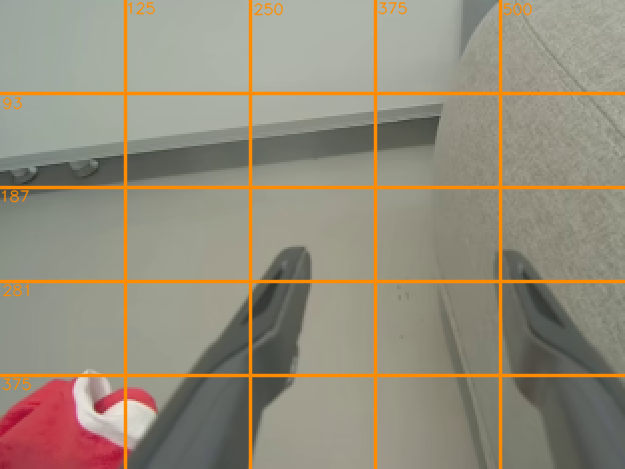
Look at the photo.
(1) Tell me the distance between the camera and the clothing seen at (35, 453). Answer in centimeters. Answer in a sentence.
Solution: It's roughly 28.7 centimetres from the lens.
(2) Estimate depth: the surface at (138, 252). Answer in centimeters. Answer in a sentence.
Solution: It's roughly 67.7 centimetres from the lens.
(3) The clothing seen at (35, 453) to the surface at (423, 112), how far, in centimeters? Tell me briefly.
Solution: Around 59.2 centimetres.
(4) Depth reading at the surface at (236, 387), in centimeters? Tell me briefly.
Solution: Somewhere near 7.6 centimetres.
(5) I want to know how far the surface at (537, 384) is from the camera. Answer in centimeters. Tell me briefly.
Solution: Roughly 7.6 centimetres from the viewpoint.
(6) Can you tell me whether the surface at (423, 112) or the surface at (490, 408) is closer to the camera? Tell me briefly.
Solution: The surface at (490, 408), I think.
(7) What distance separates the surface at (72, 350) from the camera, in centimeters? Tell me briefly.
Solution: 58.2 centimetres or so.
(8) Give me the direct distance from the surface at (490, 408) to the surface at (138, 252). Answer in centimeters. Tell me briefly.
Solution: About 54.4 centimetres apart.
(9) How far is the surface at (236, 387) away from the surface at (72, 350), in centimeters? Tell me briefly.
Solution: Approximately 58.2 centimetres.
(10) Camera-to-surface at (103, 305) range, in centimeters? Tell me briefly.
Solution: Somewhere near 62.0 centimetres.
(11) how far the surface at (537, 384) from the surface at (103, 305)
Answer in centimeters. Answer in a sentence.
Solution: I get 62.4 centimetres.
